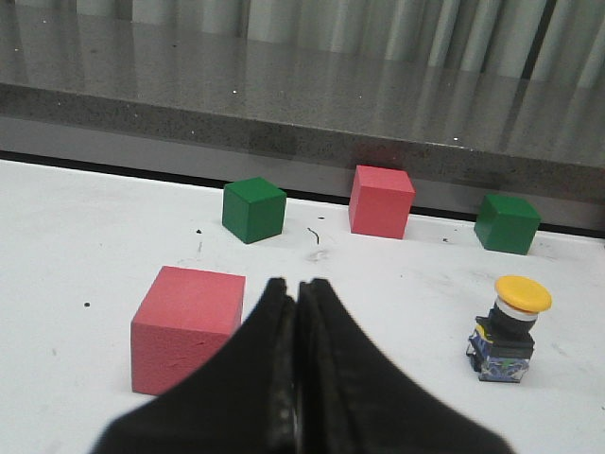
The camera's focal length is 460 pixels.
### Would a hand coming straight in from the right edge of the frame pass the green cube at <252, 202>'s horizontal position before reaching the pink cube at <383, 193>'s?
No

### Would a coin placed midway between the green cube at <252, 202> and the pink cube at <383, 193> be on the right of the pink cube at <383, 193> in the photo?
No

